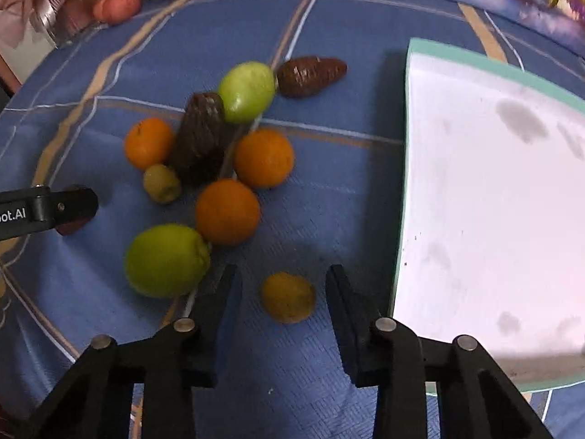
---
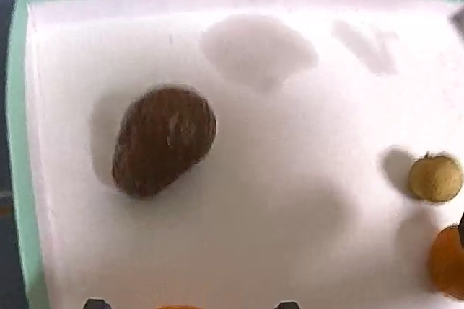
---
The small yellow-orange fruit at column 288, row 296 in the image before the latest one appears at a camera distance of 0.120m.
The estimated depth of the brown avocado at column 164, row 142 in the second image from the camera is 0.156m.
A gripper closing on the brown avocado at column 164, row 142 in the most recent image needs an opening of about 0.045m.
